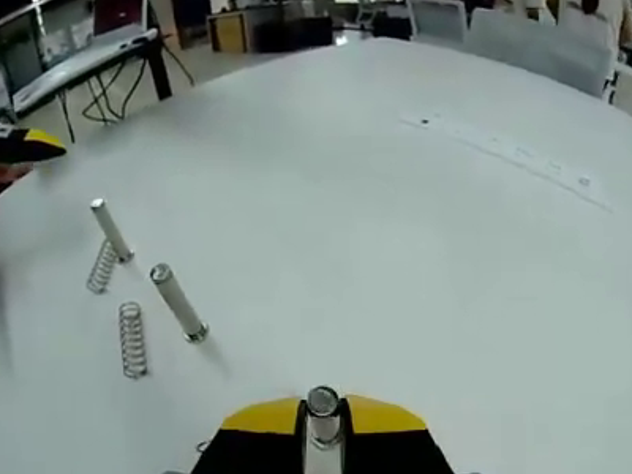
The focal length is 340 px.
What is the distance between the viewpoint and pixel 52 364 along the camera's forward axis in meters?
0.174

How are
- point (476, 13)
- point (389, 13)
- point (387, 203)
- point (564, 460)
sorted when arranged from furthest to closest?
1. point (389, 13)
2. point (476, 13)
3. point (387, 203)
4. point (564, 460)

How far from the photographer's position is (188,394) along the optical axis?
0.539 ft

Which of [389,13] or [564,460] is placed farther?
[389,13]

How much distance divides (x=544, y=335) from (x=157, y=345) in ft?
0.818

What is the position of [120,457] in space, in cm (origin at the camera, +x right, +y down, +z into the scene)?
(-10.8, 12.0, 13.2)

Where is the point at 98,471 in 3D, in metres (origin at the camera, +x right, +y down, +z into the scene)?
(-0.122, 0.130, 0.123)

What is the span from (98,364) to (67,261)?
0.137 m

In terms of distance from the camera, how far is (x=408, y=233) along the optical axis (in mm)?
252

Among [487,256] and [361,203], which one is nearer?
[487,256]

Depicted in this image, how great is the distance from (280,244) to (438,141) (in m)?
0.239

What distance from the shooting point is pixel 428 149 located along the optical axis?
13.94 inches

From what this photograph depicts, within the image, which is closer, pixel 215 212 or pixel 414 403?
pixel 414 403

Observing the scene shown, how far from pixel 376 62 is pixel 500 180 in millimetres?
532

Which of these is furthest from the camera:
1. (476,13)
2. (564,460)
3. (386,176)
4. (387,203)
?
(476,13)

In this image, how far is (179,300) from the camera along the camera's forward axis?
17.0cm

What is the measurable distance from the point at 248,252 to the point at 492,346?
0.596ft

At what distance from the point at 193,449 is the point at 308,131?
1.186 ft

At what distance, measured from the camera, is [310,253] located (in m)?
0.242

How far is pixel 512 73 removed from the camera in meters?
0.691

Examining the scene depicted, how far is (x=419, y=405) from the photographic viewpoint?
154 millimetres

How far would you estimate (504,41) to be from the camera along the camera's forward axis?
77.5cm

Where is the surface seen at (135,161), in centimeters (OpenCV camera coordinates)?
(-24.2, -10.3, 39.6)
